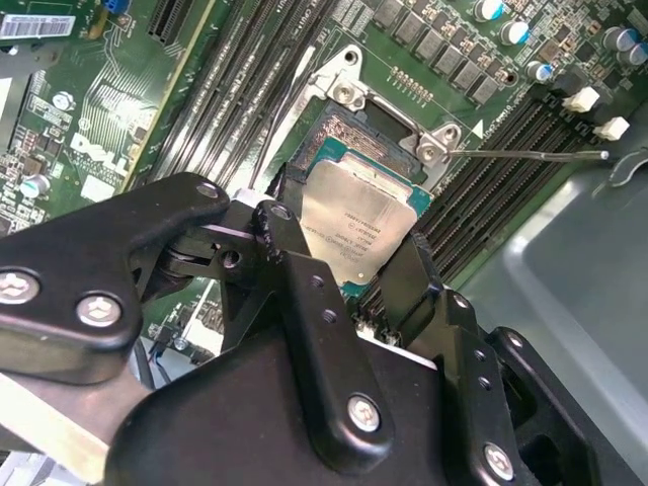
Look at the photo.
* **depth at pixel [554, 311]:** 168 mm
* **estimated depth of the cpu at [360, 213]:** 147 mm
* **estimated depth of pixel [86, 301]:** 62 mm
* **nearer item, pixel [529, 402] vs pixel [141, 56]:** Pixel [529, 402]
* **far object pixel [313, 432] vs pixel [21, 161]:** Pixel [21, 161]
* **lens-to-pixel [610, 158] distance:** 181 mm
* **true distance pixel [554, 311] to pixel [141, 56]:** 204 mm
